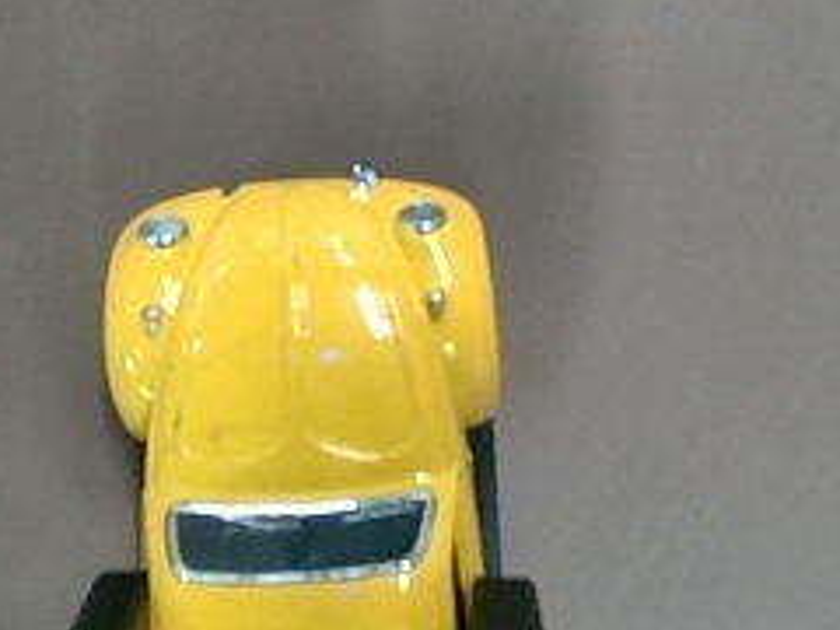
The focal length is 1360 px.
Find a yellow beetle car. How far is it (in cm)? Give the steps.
Position in the image: (306, 383)
Edges: (153, 603), (484, 572)
Span in the image = sqrt((484 - 153)^2 + (603 - 572)^2) = 332 px
Actual span ≈ 3.7 cm
Depth = focal length * actual span / span in the image = 1360 * 3.7 / 332 = 15.2 cm
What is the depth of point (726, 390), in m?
0.19
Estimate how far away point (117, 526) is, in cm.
19.0
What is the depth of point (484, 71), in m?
0.19
